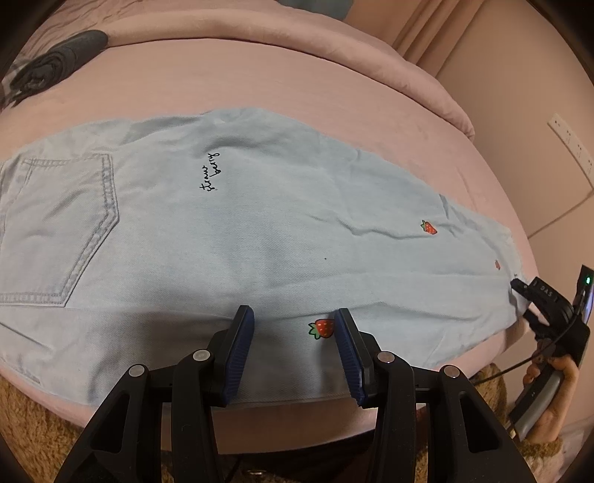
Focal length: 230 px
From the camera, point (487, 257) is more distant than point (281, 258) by 0.083 m.
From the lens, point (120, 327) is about 0.085 m away.
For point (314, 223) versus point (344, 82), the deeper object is point (344, 82).
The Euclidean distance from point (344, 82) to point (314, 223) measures 0.377 m.
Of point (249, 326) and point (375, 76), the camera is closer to point (249, 326).
